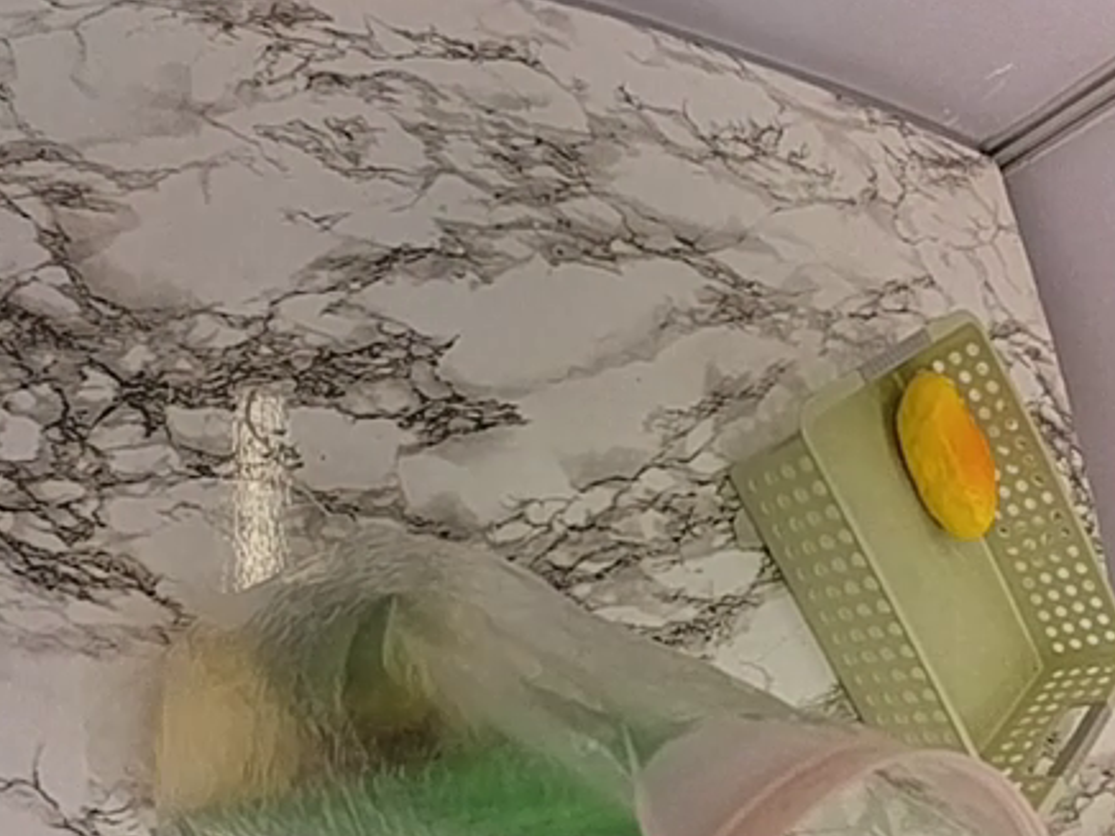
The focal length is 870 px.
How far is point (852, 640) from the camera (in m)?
0.48
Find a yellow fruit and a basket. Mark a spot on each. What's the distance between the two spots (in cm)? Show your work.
Yellow fruit: at (944, 446), depth ≈ 56.4 cm
Basket: at (990, 648), depth ≈ 59.2 cm
Gap across the image ≈ 15.7 cm
Depth gap = 59.2 − 56.4 = 2.8 cm
Straight-line distance = √(gap across the image² + depth gap²) = √(15.7² + 2.8²) = 15.9 cm
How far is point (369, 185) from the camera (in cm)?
44.1
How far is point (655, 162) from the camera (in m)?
0.56
